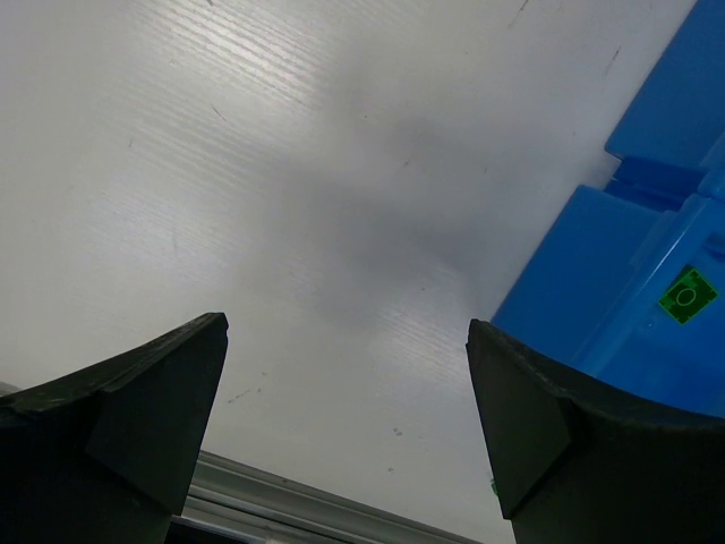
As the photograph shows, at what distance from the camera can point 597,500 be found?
0.069 m

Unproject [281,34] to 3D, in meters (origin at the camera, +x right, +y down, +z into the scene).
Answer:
(-0.045, -0.135, 0.246)

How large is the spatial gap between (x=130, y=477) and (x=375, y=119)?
0.751 feet

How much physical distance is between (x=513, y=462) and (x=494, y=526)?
368 millimetres

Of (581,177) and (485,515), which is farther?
(485,515)

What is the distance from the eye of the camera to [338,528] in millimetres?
403

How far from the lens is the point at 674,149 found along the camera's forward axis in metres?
0.220

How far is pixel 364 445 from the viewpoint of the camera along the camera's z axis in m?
0.362

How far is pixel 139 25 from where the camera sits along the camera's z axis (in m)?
0.241

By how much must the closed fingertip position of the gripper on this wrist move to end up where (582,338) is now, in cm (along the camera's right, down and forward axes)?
(11.6, 1.4, 7.1)

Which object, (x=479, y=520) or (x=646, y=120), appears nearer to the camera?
(x=646, y=120)

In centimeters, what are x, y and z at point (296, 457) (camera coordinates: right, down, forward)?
(-5.4, 14.9, 36.4)

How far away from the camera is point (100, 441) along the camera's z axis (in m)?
0.079

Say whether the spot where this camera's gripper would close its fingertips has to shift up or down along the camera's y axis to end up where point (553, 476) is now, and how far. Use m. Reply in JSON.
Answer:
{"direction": "down", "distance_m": 0.021}

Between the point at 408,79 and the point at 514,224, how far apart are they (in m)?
0.116

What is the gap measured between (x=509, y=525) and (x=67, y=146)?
0.974 feet

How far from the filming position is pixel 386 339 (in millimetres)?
325

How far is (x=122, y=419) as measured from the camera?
0.087m

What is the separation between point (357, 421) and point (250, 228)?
0.173 metres

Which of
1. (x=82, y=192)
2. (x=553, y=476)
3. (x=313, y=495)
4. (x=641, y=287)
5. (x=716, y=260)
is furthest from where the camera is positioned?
(x=313, y=495)

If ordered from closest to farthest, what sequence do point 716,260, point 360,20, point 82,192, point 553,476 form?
1. point 553,476
2. point 360,20
3. point 82,192
4. point 716,260

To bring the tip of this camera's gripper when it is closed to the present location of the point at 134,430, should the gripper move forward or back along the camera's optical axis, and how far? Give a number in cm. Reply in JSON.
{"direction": "back", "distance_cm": 5.9}

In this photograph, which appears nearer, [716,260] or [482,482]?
[716,260]

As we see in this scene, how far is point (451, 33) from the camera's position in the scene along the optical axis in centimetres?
25.1

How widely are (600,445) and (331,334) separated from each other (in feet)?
0.857

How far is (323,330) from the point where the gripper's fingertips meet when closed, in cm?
17.2

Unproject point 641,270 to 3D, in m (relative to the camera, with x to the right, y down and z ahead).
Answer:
(0.124, -0.003, 0.196)
